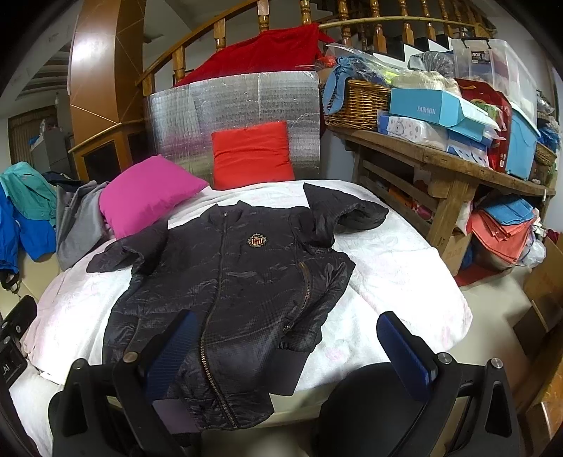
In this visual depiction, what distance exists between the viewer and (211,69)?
81.7 centimetres

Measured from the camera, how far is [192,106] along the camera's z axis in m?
0.920

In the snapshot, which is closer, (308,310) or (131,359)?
(131,359)

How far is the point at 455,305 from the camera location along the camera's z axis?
36.9cm

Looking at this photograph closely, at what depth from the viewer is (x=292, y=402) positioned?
27.1 cm

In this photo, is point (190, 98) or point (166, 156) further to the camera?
point (166, 156)

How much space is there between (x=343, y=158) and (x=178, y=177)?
983 millimetres

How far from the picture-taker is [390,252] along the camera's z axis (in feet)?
1.617

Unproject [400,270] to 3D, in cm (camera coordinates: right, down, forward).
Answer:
(26.5, 5.7, 44.0)

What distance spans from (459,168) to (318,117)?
2.714 feet

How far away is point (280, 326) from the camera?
0.900 feet

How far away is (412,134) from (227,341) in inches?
27.86

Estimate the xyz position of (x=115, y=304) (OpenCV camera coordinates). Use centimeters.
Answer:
(-27.0, 9.5, 25.9)

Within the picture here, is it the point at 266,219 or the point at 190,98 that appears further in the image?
the point at 190,98

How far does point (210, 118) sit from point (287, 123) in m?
0.431

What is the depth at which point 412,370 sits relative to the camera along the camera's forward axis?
0.069 meters

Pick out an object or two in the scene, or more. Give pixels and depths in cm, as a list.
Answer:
- shoulder [304,221]: 51.0 cm
- wicker basket [354,101]: 68.3 cm
- wooden bench [440,165]: 46.1 cm

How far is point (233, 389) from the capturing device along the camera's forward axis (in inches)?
8.51
